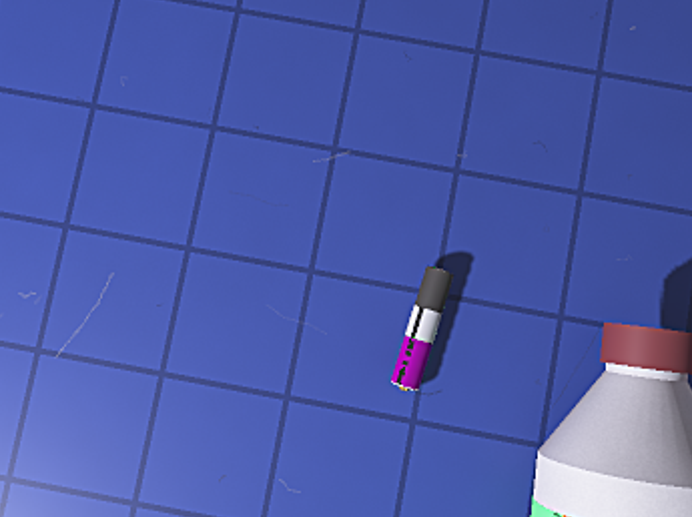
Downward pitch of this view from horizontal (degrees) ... 86
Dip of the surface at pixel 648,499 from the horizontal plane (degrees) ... 9
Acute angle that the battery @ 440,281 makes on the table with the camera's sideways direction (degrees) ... 72
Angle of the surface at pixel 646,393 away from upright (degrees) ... 54
